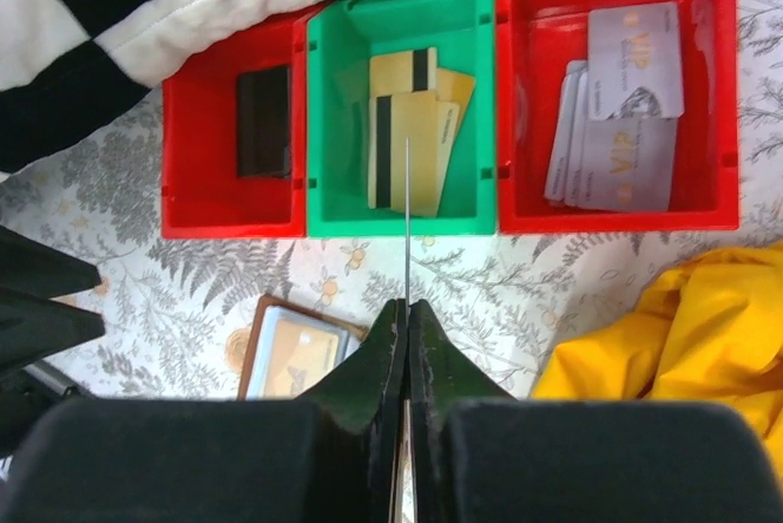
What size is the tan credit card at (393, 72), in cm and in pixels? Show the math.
True size ~ 5.2 cm
Edges: (370, 76), (436, 67)
Size in pixels = sqrt((436 - 370)**2 + (76 - 67)**2) = 67 px
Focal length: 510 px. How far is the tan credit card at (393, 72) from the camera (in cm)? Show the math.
Distance from the camera = focal length * true size / size in pixels = 510 * 5.2 / 67 = 39.6 cm
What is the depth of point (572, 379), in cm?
28.7
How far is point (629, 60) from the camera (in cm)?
31.8
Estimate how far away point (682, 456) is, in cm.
3.0
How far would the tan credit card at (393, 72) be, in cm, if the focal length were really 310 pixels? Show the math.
Distance from the camera = focal length * true size / size in pixels = 310 * 5.2 / 67 = 24.1 cm
